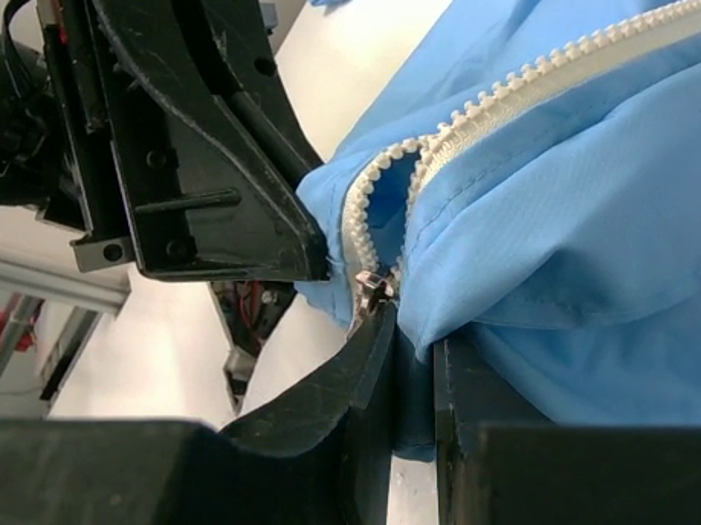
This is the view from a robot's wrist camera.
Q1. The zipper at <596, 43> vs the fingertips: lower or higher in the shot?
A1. The zipper at <596, 43> is higher in the shot.

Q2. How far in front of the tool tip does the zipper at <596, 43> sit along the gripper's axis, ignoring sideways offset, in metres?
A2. 0.038 m along the approach axis.

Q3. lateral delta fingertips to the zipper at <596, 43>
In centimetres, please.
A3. I'd say 4.0 cm to the right.

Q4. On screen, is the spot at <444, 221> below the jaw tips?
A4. No.

